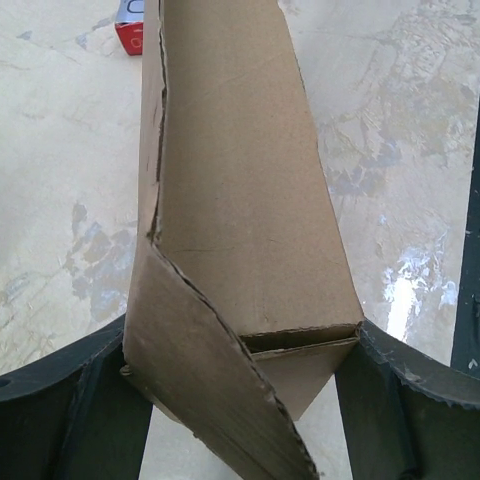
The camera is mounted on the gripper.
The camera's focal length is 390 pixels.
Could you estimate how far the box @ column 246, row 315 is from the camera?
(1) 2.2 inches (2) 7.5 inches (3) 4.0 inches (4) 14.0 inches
3
